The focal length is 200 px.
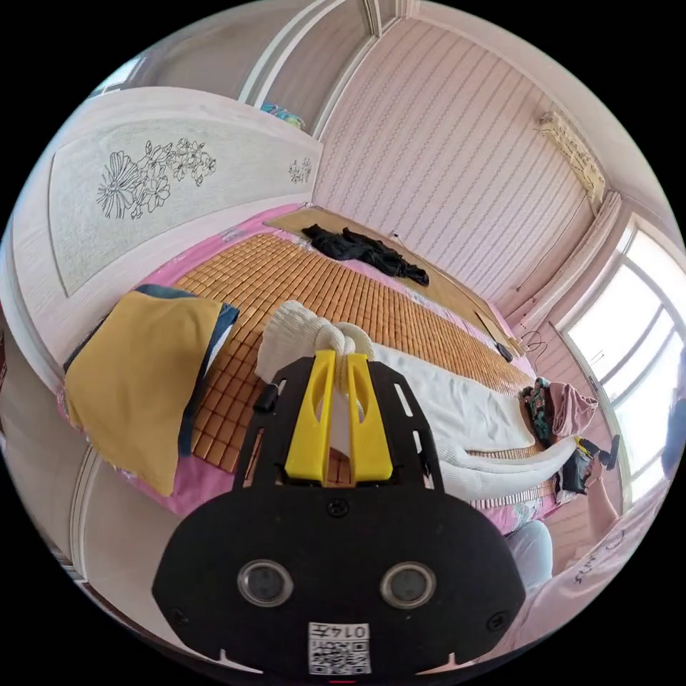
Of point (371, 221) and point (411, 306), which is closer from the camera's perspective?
point (411, 306)

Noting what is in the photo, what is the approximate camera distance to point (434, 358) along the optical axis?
783mm

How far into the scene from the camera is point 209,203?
1.809 feet

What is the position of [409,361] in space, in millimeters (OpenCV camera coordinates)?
(219, 39, 681)

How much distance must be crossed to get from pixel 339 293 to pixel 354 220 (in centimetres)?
151.6

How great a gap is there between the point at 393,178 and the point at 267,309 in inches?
74.05

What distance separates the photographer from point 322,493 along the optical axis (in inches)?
1.95

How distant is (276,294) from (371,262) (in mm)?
704

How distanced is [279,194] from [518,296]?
2.814 meters

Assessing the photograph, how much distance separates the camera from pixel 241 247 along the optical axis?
726 mm

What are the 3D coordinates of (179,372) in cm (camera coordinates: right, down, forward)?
(-26.9, 3.6, 25.4)

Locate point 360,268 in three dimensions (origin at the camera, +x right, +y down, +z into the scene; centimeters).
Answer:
(7.3, -44.6, 104.5)

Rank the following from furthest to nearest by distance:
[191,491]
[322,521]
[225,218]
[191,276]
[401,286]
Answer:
[401,286] → [225,218] → [191,276] → [191,491] → [322,521]

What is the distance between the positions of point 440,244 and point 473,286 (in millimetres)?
690

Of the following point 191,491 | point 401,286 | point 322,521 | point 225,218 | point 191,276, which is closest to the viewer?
point 322,521

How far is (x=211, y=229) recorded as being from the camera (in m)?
0.660

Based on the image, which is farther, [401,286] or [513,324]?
[513,324]

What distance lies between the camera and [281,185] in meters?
1.019

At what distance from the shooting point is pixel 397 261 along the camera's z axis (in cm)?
123.9

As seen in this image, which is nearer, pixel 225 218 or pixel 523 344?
pixel 225 218

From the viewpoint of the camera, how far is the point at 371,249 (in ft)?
3.609

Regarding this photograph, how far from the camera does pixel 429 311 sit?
1072 millimetres

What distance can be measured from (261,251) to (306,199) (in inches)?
50.71
